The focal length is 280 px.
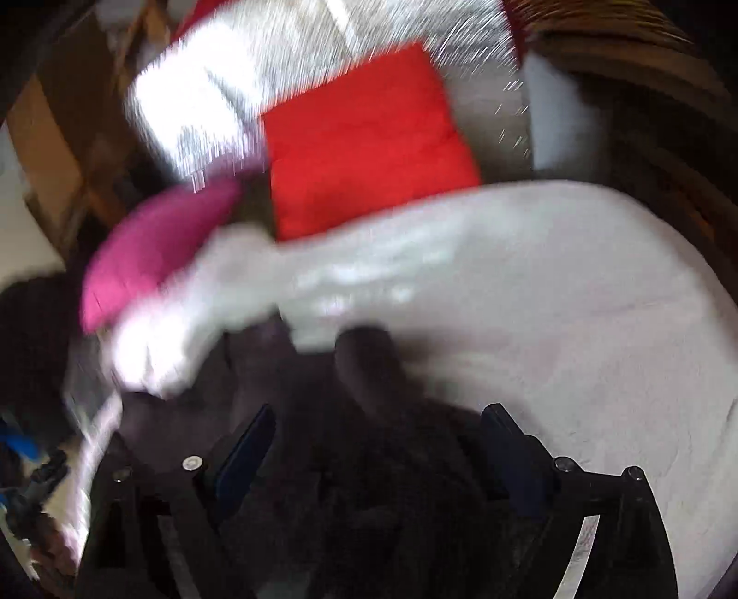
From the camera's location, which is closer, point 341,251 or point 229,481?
point 229,481

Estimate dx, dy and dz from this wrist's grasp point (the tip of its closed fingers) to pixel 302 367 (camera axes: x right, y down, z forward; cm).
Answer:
(-6.4, 0.1, 11.0)

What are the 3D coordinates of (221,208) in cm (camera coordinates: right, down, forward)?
(-33.2, -25.2, 51.3)

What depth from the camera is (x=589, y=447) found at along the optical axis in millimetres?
133

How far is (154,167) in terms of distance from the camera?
57.8cm

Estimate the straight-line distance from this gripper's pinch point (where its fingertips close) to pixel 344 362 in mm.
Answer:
53

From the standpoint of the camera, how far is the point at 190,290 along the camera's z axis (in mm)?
390

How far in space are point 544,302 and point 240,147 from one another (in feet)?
2.514

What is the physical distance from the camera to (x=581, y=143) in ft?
1.567

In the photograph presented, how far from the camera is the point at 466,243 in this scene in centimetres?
30.7

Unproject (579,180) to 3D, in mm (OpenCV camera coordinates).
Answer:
(569, -398, 556)

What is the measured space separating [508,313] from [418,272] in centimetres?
11.1

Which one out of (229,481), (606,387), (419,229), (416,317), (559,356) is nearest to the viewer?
(229,481)

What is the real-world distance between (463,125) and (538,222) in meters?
0.385

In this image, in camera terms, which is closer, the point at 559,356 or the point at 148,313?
the point at 559,356

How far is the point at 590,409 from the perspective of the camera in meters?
0.148

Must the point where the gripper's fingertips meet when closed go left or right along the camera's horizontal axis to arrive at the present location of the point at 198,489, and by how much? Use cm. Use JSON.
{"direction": "left", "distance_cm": 5.0}

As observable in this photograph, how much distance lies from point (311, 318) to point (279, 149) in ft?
1.444

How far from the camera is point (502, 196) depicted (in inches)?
13.79

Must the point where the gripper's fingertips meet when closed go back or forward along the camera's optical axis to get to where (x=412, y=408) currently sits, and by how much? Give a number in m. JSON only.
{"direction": "forward", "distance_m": 0.027}

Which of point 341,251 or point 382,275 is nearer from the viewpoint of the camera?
point 382,275

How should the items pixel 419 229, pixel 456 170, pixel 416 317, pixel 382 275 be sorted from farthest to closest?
1. pixel 456 170
2. pixel 419 229
3. pixel 382 275
4. pixel 416 317

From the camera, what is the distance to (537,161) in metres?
0.549

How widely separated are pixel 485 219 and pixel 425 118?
247mm

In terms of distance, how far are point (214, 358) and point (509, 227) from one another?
38.7 centimetres

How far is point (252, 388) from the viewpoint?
0.773 ft

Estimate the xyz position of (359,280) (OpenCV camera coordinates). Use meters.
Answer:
(-0.017, -0.050, 0.319)
